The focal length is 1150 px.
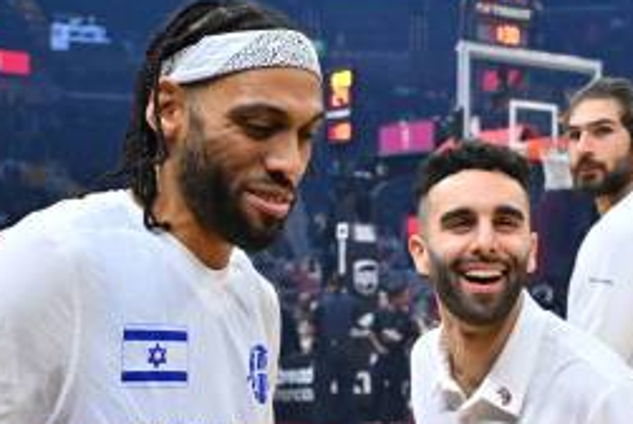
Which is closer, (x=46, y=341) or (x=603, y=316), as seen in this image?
(x=46, y=341)

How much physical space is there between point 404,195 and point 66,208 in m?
25.2

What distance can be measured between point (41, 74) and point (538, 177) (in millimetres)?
20481

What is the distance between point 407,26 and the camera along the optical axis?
35176mm

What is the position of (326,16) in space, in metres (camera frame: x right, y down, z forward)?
(0.37, -5.82, 35.25)

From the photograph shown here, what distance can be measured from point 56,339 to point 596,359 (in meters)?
1.19

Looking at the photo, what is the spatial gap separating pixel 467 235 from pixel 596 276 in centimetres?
157

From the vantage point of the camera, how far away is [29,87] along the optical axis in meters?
31.1

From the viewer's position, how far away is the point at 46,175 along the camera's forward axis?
25956 millimetres

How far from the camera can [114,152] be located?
3082cm

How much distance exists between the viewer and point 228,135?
7.10 feet

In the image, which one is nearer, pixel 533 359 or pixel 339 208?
pixel 533 359

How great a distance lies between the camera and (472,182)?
9.86ft

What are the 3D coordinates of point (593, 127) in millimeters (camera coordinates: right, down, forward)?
(1154, -357, 4738)

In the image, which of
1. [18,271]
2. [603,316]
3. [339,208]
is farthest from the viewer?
[339,208]

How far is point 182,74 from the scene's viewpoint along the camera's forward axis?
2.24m

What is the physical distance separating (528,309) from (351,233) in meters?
12.0

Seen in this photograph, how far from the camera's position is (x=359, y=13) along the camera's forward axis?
35.5 metres

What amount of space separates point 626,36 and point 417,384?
32.6m

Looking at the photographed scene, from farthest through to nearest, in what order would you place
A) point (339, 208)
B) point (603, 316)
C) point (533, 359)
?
point (339, 208)
point (603, 316)
point (533, 359)

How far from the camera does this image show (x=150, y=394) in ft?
6.75

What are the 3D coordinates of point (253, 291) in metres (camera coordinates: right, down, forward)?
(-0.13, 0.16, 2.42)
